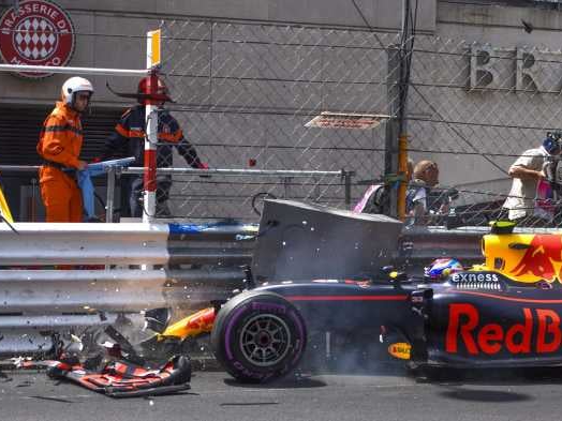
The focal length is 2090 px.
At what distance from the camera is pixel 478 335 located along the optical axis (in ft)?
42.5

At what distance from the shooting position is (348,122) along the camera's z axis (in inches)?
611

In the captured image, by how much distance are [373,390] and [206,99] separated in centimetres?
580

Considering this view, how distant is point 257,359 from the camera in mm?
12625

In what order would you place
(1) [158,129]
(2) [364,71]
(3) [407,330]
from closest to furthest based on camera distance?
(3) [407,330] → (1) [158,129] → (2) [364,71]

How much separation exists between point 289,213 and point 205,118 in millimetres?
4302

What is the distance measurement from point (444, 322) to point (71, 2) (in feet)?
55.7

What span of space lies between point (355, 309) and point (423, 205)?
14.1 ft

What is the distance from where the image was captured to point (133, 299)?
14.3m

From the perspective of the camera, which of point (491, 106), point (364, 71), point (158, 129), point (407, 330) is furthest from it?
point (491, 106)

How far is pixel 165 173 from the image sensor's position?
15931mm

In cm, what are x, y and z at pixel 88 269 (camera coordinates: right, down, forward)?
(-138, 42, 1497)

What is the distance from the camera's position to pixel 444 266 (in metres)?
13.8

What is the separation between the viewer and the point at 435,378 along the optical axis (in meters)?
13.5

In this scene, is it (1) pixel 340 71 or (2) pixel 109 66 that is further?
(2) pixel 109 66

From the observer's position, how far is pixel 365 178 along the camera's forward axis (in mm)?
20202

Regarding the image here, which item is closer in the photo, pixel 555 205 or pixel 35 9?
pixel 555 205

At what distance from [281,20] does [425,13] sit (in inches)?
99.1

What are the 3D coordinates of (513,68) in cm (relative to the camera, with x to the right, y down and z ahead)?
(296, -182, 2665)

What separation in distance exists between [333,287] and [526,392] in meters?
1.39

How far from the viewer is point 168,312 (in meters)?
14.3

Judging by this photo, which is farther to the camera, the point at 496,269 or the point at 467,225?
the point at 467,225

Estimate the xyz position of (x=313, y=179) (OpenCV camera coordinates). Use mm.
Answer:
(296, -282, 18922)
